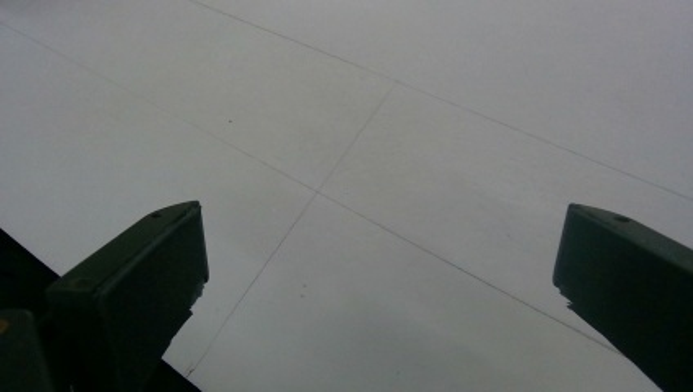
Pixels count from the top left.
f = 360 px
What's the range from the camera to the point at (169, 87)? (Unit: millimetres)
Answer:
241
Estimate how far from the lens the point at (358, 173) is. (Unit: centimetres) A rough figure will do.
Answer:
20
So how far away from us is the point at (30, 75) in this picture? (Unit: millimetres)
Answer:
254
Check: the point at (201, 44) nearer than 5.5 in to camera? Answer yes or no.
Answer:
no
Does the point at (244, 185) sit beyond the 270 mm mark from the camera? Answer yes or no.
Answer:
no
